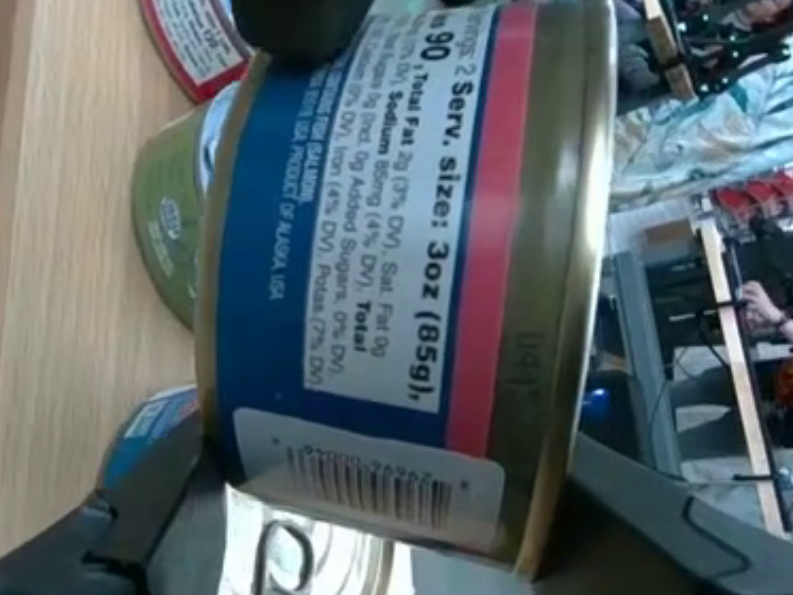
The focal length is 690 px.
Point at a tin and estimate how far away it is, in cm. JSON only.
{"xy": [400, 249], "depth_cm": 7.7}
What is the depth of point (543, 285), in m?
0.072
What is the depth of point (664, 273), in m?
2.623
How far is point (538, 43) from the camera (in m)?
0.079
